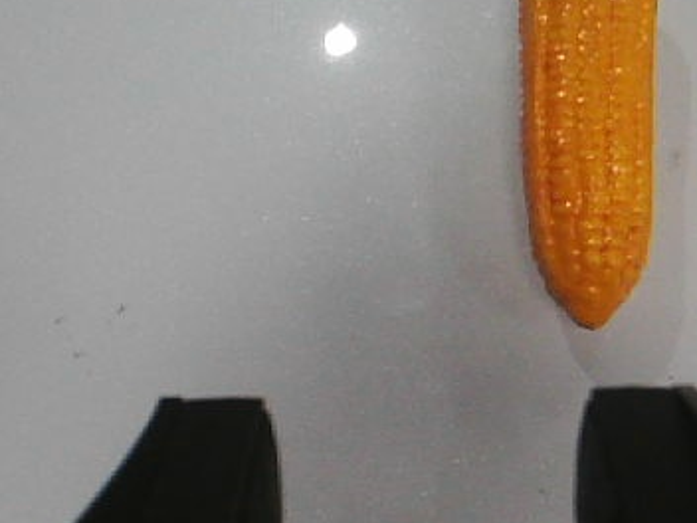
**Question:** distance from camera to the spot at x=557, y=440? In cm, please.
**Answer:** 30.6 centimeters, roughly.

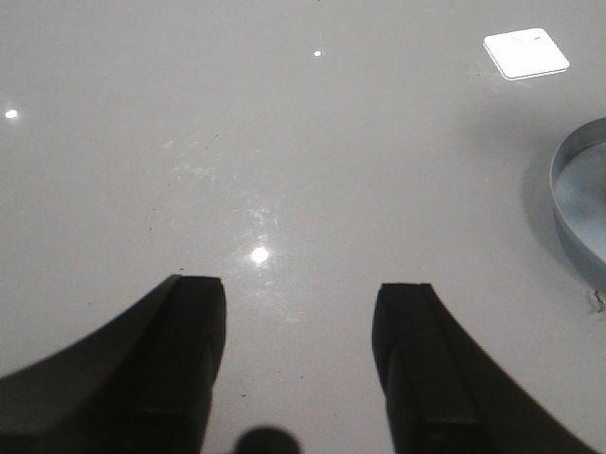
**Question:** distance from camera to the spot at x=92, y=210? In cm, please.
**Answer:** 42.0 centimeters, roughly.

